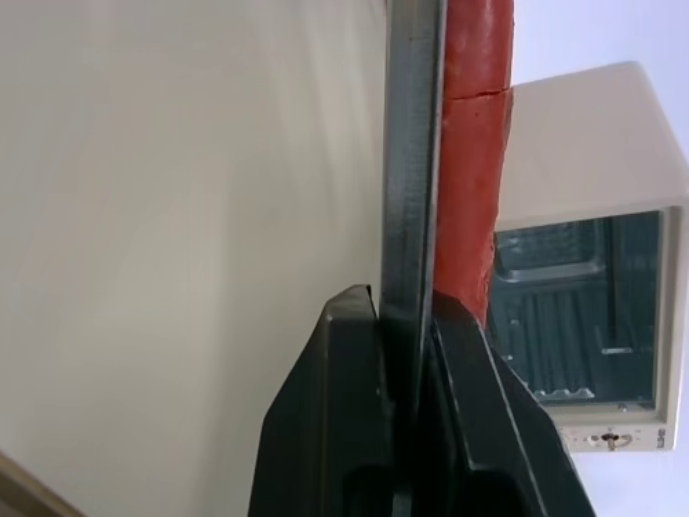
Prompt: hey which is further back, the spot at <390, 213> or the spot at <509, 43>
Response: The spot at <509, 43>

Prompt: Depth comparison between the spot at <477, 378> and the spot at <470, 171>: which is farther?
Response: The spot at <470, 171>

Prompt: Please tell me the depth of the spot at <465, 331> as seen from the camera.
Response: Approximately 7.3 cm

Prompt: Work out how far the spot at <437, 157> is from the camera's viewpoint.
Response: Approximately 6.9 cm

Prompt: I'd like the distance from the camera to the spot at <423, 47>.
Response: Approximately 6.7 cm

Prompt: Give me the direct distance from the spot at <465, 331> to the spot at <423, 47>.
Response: Approximately 3.7 cm

